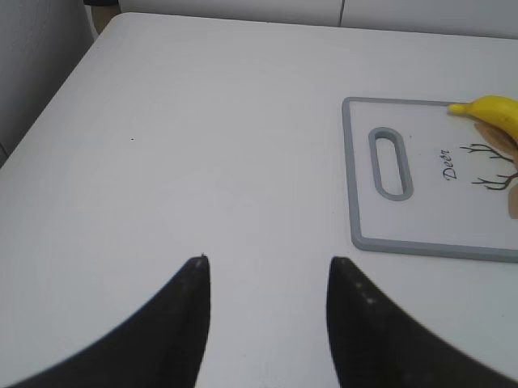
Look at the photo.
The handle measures 4.1 centimetres across.
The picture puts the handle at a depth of 48.6 centimetres.
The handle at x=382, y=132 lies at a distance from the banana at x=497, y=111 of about 13.4 centimetres.
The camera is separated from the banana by 47.3 centimetres.
